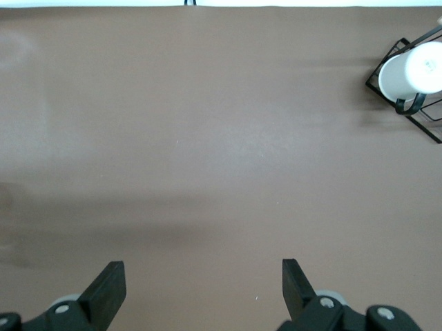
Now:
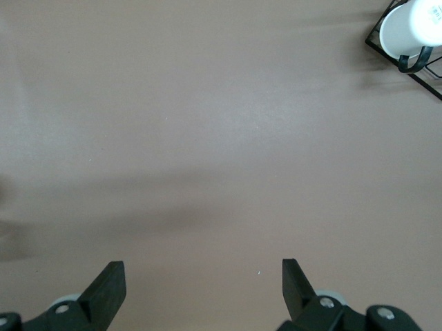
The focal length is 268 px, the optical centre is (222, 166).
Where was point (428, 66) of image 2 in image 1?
[423, 109]
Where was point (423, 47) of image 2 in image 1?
[417, 93]
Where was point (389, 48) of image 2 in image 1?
[387, 91]
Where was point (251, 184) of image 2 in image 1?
[253, 209]
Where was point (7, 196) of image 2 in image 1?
[18, 205]
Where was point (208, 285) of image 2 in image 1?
[205, 307]
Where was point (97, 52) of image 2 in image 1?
[118, 76]
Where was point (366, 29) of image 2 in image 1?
[366, 73]
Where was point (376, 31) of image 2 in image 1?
[376, 75]
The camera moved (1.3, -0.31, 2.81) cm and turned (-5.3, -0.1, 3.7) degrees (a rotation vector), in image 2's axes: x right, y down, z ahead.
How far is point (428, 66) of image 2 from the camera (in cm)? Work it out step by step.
Match in image 1: (423, 109)
Lens distortion: small
Corrected for the turn = (423, 109) rotated by (5.3, 0.1, -3.7) degrees = (424, 69)
Shift in x = 424 - 428 = -4 px, too small to triangulate
Depth ≈ 55.0 cm
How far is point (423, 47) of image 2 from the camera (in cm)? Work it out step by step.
Match in image 1: (417, 93)
Lens distortion: small
Corrected for the turn = (417, 93) rotated by (5.3, 0.1, -3.7) degrees = (418, 52)
Shift in x = 418 - 423 = -5 px, too small to triangulate
Depth ≈ 42.4 cm
